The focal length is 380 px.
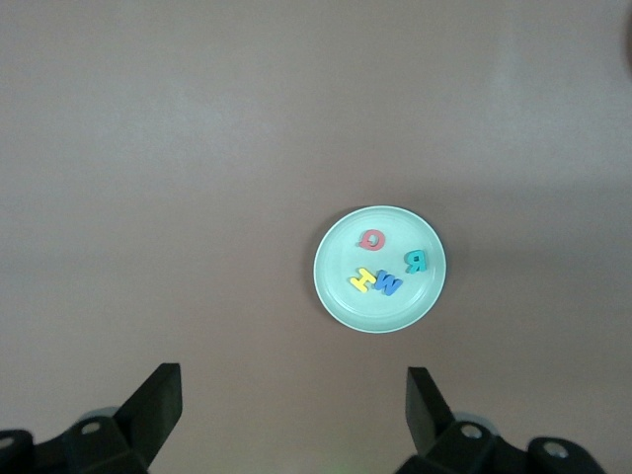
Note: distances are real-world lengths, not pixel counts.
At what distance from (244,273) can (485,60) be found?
471mm

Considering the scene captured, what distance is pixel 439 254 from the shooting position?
0.57 m

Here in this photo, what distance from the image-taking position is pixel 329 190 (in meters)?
0.57

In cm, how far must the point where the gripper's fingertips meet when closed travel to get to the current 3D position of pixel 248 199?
44.1

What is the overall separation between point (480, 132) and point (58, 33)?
610mm

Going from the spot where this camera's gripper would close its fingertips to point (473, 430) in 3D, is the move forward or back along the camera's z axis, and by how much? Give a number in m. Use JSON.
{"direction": "back", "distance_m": 0.059}

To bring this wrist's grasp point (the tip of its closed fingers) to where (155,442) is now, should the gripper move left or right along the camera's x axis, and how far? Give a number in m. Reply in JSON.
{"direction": "left", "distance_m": 0.045}

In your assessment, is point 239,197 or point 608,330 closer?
point 239,197

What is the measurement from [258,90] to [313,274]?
27.6 centimetres

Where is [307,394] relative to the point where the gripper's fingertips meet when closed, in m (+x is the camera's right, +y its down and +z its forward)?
(-0.009, 0.197, 0.483)

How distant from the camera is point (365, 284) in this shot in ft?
1.97

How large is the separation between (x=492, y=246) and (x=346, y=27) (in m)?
0.39

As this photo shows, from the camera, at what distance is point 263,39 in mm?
529

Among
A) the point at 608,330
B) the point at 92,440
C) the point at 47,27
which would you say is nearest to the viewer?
the point at 92,440

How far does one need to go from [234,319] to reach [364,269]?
22.4 centimetres

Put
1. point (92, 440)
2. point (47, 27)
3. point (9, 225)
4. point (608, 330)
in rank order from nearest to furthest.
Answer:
1. point (92, 440)
2. point (47, 27)
3. point (9, 225)
4. point (608, 330)

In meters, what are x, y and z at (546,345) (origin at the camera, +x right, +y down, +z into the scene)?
(0.380, 0.173, 0.633)

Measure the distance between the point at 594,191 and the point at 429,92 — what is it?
0.985 ft

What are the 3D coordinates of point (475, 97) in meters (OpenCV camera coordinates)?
(0.226, -0.208, 0.549)

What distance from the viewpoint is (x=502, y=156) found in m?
0.57

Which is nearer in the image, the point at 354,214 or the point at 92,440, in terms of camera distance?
the point at 92,440

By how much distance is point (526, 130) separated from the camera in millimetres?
560

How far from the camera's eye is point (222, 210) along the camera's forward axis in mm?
579

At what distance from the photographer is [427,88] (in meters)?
0.55

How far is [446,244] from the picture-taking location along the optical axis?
59.5 centimetres

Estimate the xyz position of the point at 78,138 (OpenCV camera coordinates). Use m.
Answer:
(-0.350, -0.149, 0.552)

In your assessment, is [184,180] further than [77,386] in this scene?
No
